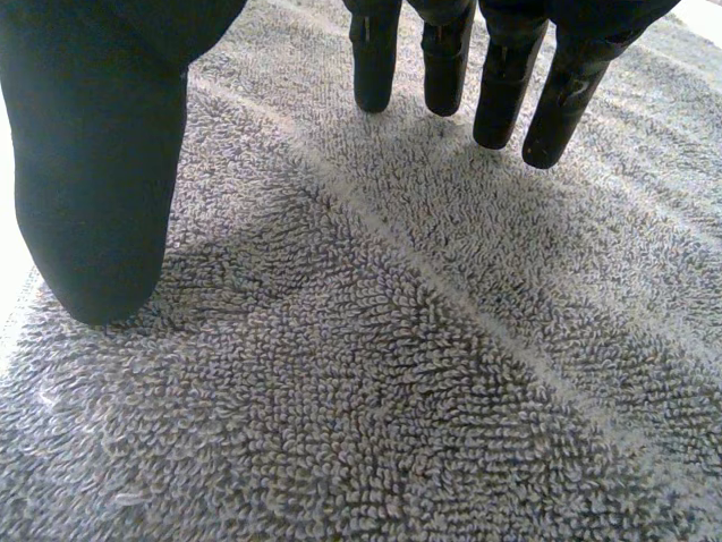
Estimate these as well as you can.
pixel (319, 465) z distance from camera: 0.079 m
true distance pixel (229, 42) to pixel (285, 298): 0.144 m
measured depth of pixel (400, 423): 0.088 m
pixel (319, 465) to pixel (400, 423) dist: 0.018 m
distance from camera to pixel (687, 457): 0.096 m
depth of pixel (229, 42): 0.191 m
